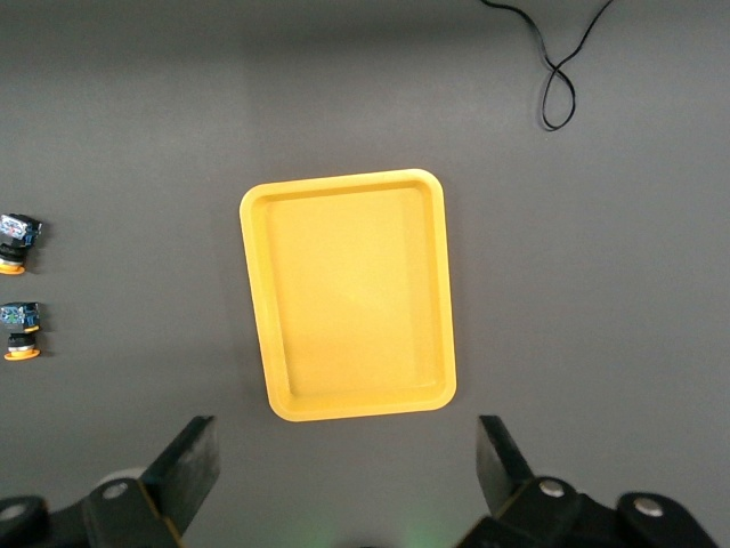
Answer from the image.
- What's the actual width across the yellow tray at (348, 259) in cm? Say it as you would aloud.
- Twenty-six centimetres.
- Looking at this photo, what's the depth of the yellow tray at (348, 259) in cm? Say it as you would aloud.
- Sixty-one centimetres.
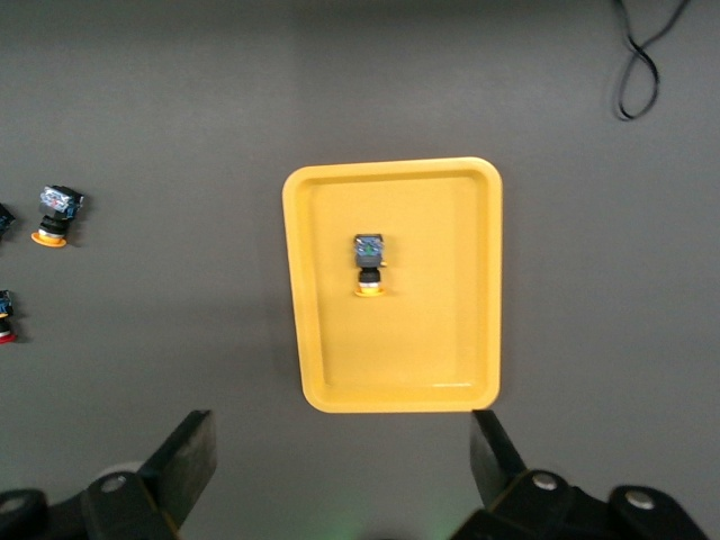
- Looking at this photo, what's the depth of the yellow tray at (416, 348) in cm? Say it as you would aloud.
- Sixty centimetres.
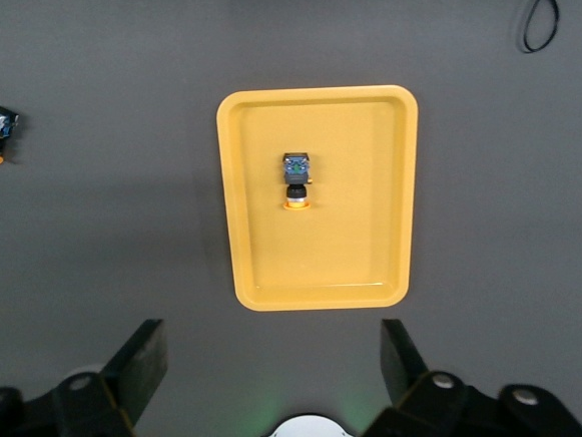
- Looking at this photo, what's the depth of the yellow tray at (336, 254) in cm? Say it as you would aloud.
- Sixty-one centimetres.
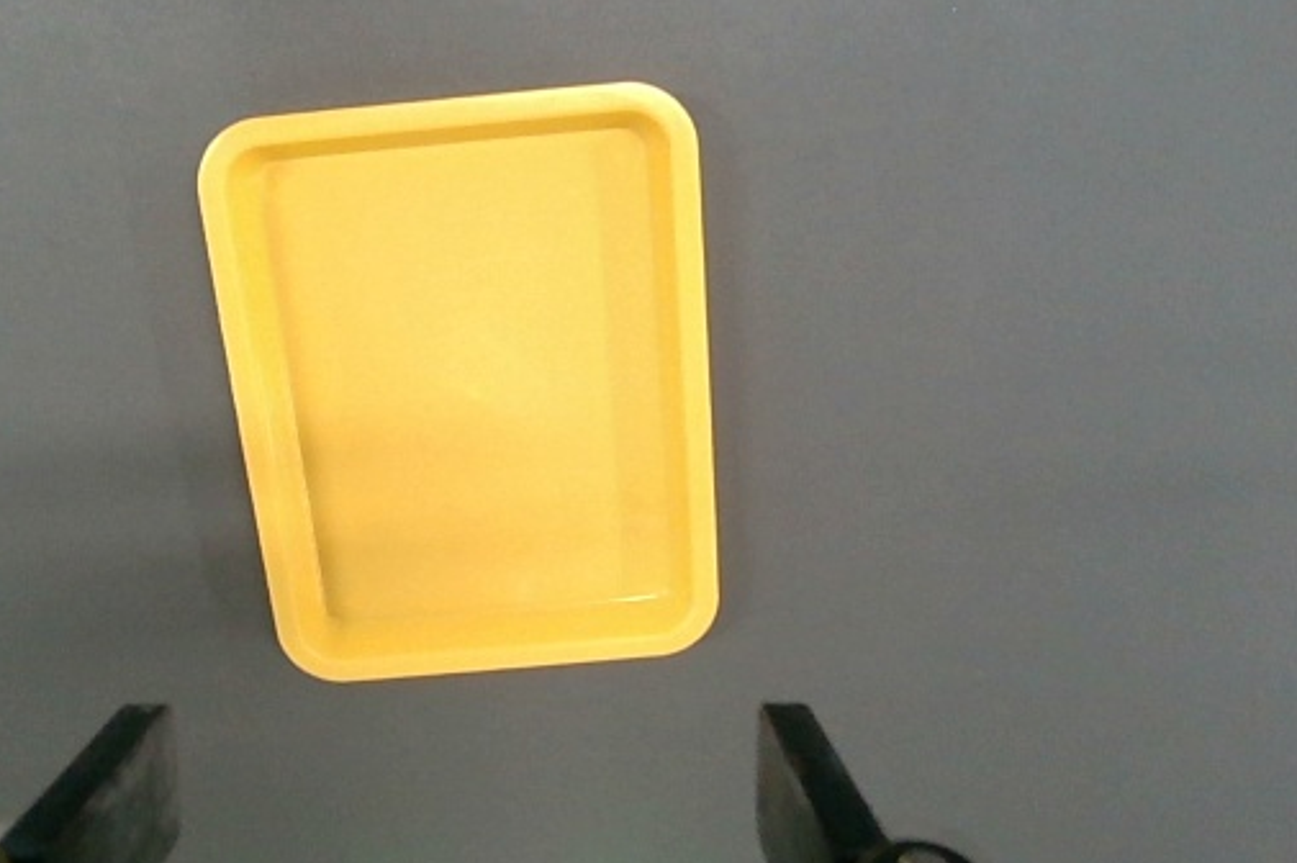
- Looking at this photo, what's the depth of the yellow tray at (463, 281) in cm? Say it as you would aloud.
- Fifty-seven centimetres.
